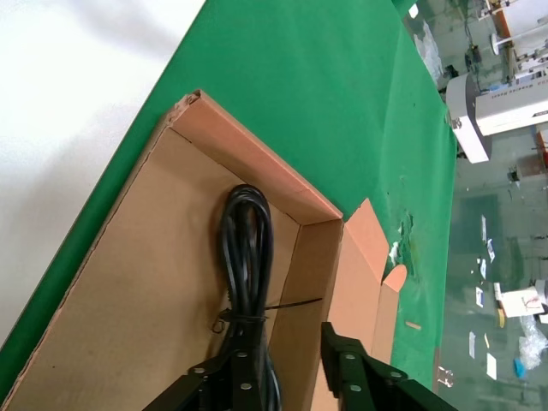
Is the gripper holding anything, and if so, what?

The jaws are open on either side of the box's side wall, and it isn't clear whether they are gripping anything.

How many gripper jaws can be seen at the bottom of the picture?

Two gripper jaws can be seen.

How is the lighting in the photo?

The scene is brightly and fairly evenly lit, with the white area at the upper left looking very bright.

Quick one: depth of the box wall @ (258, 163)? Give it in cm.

27.0cm

